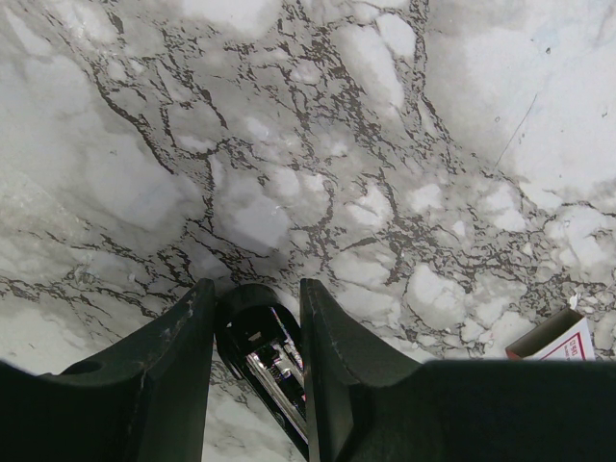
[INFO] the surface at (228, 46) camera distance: 129 mm.
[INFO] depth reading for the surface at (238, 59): 131 mm.
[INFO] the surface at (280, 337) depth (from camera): 142 mm.
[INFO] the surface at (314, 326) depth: 104 mm.
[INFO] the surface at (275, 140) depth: 143 mm.
